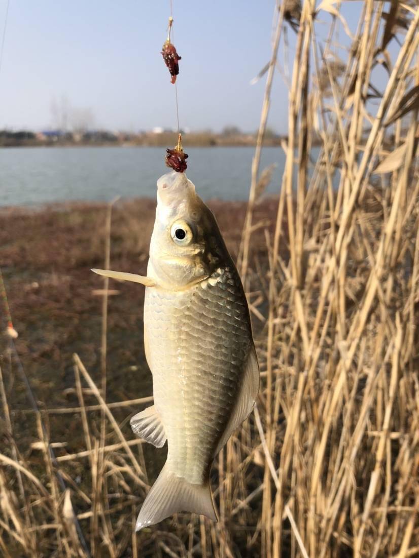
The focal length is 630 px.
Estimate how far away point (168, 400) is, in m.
0.311
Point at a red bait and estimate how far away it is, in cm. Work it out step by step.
Position in the image: (171, 59)
Edges: (167, 39), (175, 80)
Size in the image = √((175 − 167)² + (80 − 39)²) = 42 px
True size ≈ 1.8 cm
Depth = focal length × true size / size in the image = 630 × 1.8 / 42 = 27.0 cm
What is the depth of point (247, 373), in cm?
30.6
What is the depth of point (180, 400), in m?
0.308
